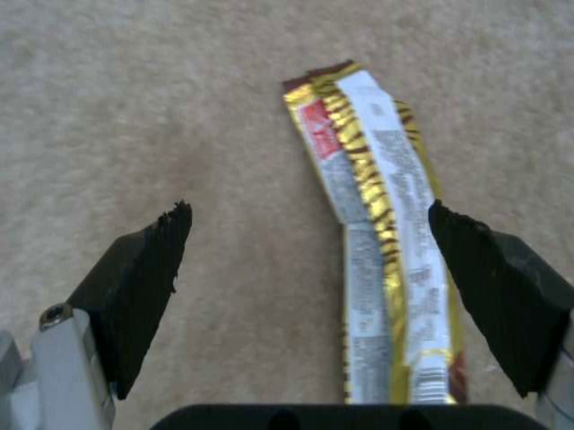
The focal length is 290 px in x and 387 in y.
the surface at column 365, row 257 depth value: 0.180 meters
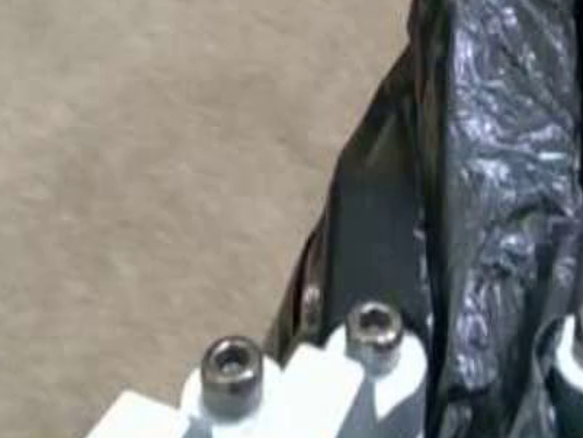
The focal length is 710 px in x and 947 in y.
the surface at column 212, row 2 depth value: 0.515 meters
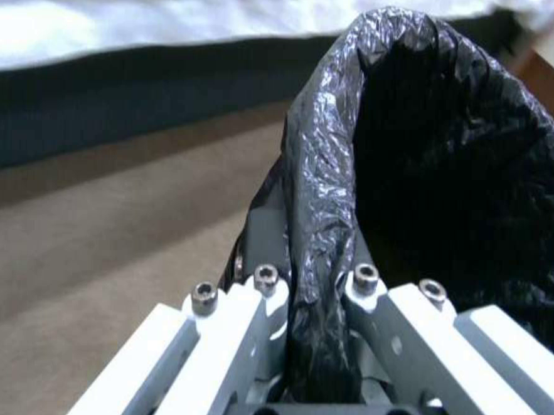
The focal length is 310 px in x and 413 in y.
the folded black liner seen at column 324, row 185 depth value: 0.102 meters
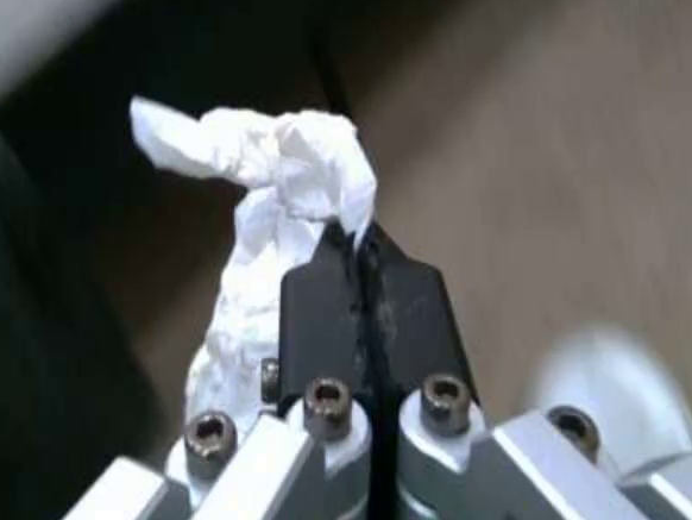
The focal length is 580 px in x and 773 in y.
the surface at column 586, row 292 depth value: 0.586 meters
